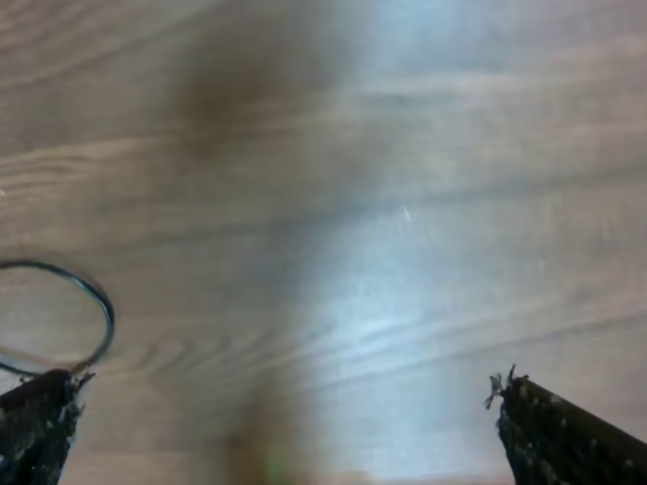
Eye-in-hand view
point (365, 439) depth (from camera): 382 mm.
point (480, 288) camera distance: 314 mm.
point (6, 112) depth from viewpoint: 262 mm.
